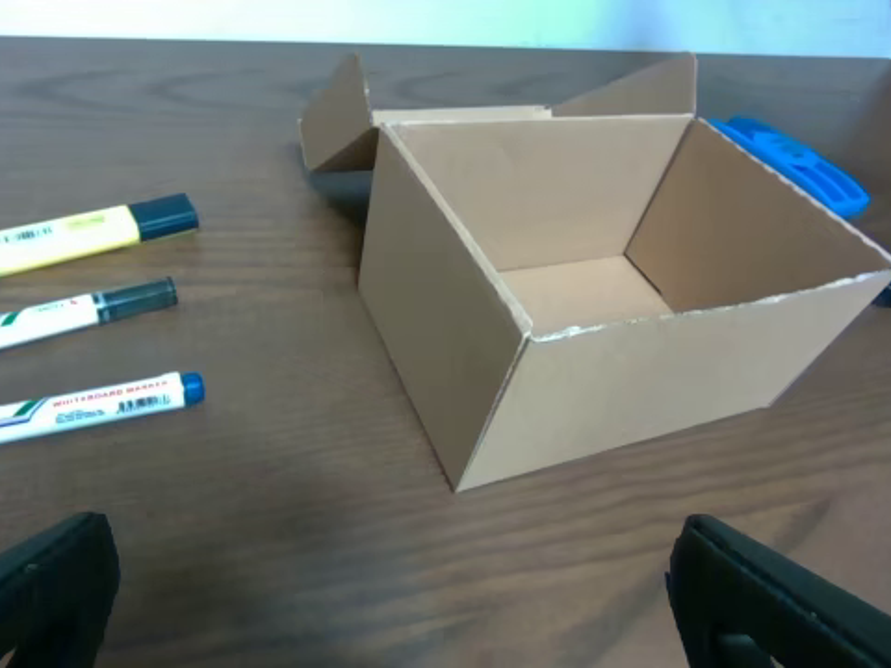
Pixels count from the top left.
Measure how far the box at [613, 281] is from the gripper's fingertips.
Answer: 32.6 cm
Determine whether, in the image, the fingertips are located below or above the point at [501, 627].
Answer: Above
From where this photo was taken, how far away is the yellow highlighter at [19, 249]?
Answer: 30.1 cm
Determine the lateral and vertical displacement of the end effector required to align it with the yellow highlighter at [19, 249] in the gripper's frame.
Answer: Left 18.5 cm; down 2.1 cm
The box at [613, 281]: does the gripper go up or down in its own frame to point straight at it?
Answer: Down
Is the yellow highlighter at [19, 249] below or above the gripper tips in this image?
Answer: Above
